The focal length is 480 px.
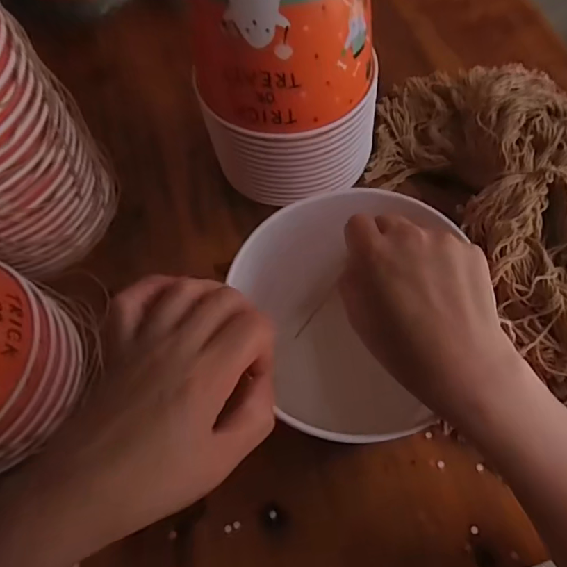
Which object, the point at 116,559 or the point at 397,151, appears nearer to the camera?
the point at 116,559

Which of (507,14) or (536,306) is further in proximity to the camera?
(507,14)

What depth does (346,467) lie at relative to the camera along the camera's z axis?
0.373m

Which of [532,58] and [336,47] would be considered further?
[532,58]

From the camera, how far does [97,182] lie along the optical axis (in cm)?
47.9

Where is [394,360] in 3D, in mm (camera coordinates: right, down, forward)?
(58, 39, 241)

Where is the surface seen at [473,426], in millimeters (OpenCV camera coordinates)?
(92, 68, 220)

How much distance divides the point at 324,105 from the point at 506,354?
25.1cm

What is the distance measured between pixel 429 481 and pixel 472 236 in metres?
0.203

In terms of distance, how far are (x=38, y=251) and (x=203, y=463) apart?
1.017 ft

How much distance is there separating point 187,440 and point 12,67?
0.998 feet

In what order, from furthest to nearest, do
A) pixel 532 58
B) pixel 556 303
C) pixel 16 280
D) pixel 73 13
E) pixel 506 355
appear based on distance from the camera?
pixel 73 13, pixel 532 58, pixel 16 280, pixel 556 303, pixel 506 355

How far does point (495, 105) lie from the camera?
0.437 meters

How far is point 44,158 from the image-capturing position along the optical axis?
40.4cm

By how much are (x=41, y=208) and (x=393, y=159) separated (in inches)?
12.98

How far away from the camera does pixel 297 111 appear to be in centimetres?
38.3

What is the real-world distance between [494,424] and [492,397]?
0.013 m

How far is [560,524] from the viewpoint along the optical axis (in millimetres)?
235

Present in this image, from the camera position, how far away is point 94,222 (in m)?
0.479

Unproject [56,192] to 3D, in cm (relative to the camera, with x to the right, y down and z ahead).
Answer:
(-18.9, -7.9, 43.4)

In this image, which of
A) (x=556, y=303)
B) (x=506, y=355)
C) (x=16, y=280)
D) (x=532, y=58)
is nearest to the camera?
(x=506, y=355)

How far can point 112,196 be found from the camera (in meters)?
0.503

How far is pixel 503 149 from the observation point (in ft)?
1.364
